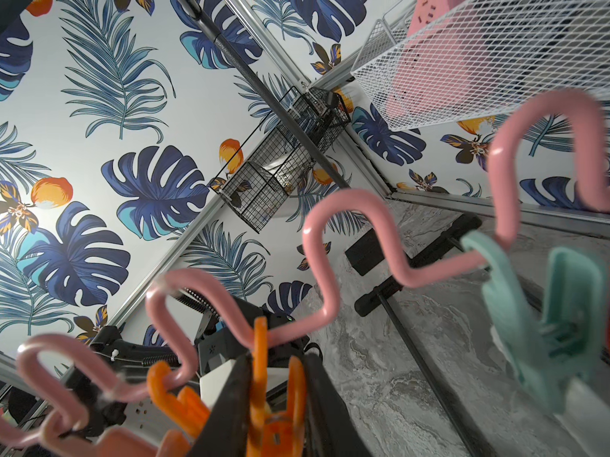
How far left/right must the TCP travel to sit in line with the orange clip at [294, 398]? 0.4 cm to the right.
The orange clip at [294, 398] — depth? 9.2 cm.
